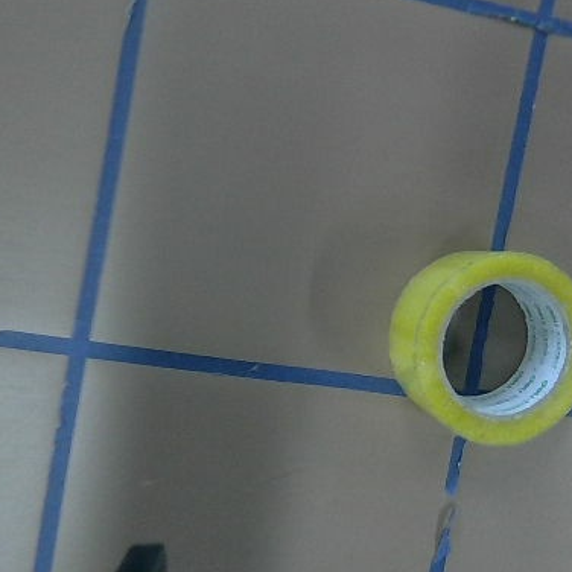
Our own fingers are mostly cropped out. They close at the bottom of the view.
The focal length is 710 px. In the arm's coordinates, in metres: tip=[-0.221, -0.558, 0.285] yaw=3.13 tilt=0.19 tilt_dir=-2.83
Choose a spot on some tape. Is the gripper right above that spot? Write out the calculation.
Tape: pixel (510, 414)
Where the gripper would land: (263, 383)
Error right in the image ≈ 0.141 m
Error up in the image ≈ -0.017 m
Image right, in the arm's axes = (cos(yaw), sin(yaw)) = (cos(3.13), sin(3.13)) = (-1.000, 0.012)
Image up, in the arm's axes = (-sin(yaw), cos(yaw)) = (-0.012, -1.000)
Move = error right * image right + error up * image up = 0.141 * (-1.000, 0.012) + (-0.017) * (-0.012, -1.000) = (-0.141, 0.019) m
Goal = tip + move = (-0.221, -0.558) + (-0.141, 0.019) = (-0.362, -0.539) m
Length of the move = sqrt((-0.141)^2 + 0.019^2) = 0.142 m
Lined up (within 0.02 m)? 0.142 >= 0.02, so no
